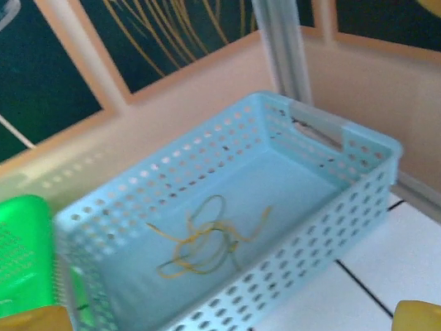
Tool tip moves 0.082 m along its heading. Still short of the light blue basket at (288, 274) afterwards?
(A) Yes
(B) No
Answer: A
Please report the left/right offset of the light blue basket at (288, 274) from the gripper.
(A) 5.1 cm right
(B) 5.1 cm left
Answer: A
